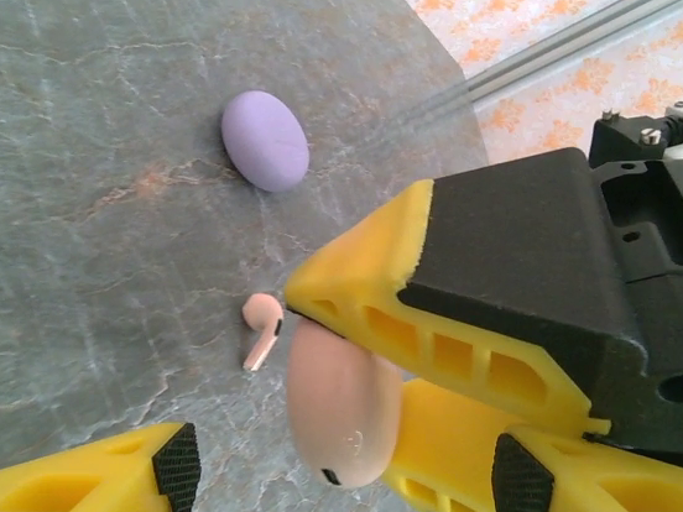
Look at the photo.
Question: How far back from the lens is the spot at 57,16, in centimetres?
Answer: About 17 cm.

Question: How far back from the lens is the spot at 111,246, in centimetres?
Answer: About 16 cm.

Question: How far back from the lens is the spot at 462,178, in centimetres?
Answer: About 11 cm.

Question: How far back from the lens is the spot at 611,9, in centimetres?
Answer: About 66 cm.

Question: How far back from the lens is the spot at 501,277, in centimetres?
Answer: About 8 cm.

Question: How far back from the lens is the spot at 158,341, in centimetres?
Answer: About 17 cm.

